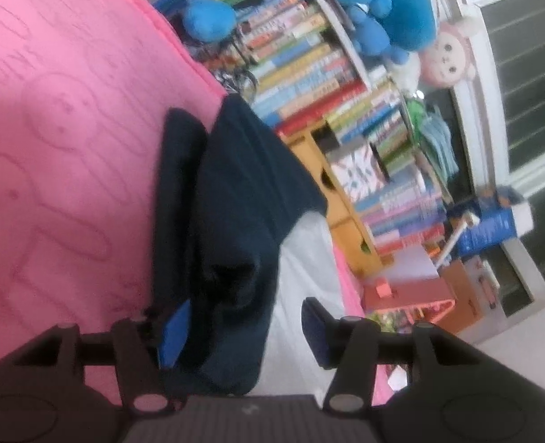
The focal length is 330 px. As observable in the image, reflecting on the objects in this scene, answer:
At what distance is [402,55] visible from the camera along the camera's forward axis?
541 mm

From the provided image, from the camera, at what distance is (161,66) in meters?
0.343

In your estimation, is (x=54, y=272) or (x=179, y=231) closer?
(x=54, y=272)

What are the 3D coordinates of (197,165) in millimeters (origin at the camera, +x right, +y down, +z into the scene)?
(-61, -47, 269)

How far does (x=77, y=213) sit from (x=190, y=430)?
0.462ft

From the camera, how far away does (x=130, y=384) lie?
0.063 metres

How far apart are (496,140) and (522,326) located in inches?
21.97

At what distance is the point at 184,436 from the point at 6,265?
10.9 cm

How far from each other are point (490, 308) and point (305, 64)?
2.354 ft

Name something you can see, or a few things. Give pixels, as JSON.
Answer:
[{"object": "folded garment", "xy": [237, 221]}]

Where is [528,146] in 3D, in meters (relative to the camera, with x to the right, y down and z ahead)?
(0.964, -0.279, 0.952)

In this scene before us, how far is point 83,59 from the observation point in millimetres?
206

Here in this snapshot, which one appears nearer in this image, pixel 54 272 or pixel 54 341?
pixel 54 341

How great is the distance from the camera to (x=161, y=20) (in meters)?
0.392

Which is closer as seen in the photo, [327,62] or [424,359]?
[424,359]

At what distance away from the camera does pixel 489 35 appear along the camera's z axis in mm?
727

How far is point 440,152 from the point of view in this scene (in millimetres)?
758

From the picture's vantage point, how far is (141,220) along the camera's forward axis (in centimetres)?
20.1
